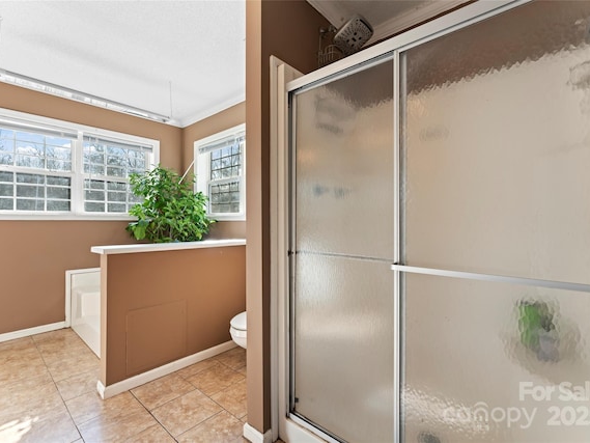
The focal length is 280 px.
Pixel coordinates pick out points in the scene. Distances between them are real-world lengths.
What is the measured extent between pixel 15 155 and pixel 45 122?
0.44 m

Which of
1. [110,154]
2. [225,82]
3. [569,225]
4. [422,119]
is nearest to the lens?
[569,225]

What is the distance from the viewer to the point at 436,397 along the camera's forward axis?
110cm

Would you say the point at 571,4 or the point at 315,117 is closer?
the point at 571,4

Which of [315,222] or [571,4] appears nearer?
[571,4]

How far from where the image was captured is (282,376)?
1.54m

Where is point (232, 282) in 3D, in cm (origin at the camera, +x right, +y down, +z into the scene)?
(-59, 58, 266)

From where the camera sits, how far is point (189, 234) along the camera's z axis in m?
3.30

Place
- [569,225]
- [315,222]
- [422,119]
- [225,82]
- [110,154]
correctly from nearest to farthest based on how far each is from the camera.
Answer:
1. [569,225]
2. [422,119]
3. [315,222]
4. [225,82]
5. [110,154]

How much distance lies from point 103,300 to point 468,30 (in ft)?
8.08

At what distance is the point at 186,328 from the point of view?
232cm

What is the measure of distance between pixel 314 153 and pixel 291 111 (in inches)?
11.6

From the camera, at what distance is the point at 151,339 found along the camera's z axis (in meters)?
2.12

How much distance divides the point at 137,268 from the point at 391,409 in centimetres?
183

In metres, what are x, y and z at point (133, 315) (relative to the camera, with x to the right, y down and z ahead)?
(-1.17, 0.68, 2.02)

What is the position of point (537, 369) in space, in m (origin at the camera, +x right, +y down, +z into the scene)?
(0.78, 0.48, 0.90)

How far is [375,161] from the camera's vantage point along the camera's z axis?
1244 mm

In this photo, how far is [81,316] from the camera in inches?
117

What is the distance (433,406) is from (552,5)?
144cm

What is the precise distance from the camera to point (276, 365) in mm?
1557

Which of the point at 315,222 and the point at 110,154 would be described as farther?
the point at 110,154

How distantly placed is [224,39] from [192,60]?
0.45m

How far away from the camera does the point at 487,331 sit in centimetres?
99
